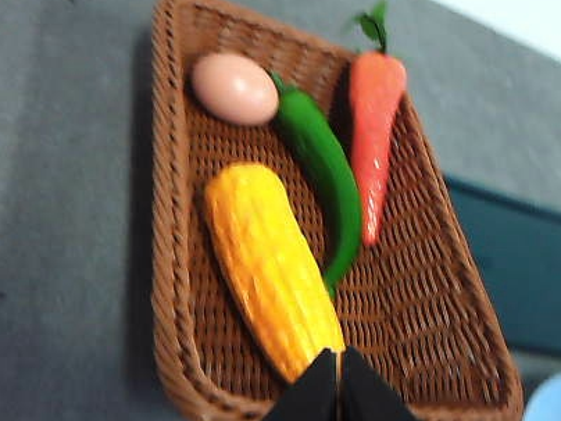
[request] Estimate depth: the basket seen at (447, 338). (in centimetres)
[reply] Around 36.1 centimetres.
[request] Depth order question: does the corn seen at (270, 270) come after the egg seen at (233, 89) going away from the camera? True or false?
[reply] False.
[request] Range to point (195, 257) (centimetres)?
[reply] Around 35.0 centimetres.
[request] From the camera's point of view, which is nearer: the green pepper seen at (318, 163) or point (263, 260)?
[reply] I'd say point (263, 260).
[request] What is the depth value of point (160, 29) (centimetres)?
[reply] The camera is 37.6 centimetres from point (160, 29).
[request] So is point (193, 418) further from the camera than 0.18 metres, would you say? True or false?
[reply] True.
